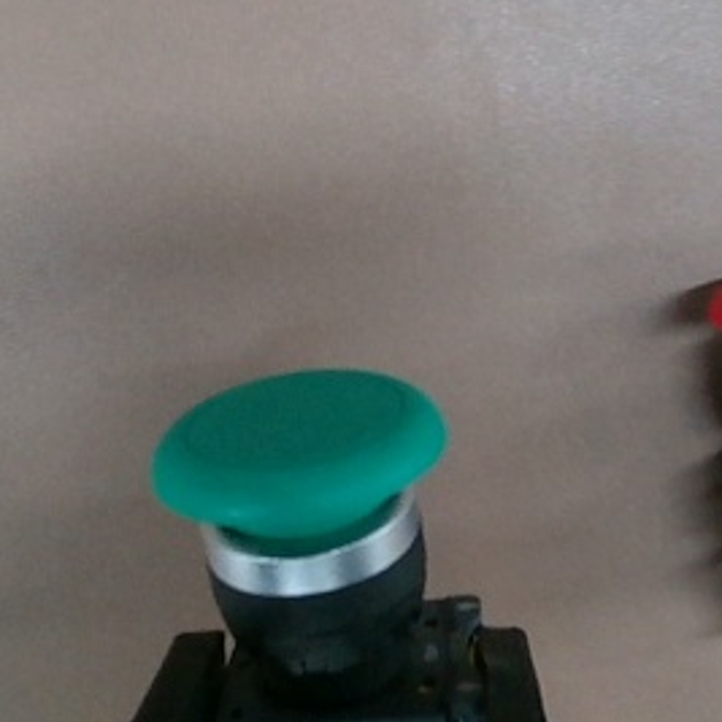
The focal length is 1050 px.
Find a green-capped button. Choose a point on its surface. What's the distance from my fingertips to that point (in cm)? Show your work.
Where the fingertips would meet: pixel (348, 685), depth ≈ 16.4 cm
Green-capped button: pixel (293, 455), depth ≈ 13.5 cm
Ahead = object depth − fingertip depth = 13.5 − 16.4 = -2.9 cm
Right of the fingertips ≈ -0.5 cm
Down from the fingertips ≈ -4.0 cm
Straight-line distance = √(ahead² + right² + down²) = √((-2.9)² + (-0.5)² + (-4.0)²) = 5.0 cm
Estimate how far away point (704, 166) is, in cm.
21.7
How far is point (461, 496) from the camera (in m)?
0.231
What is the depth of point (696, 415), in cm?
22.6
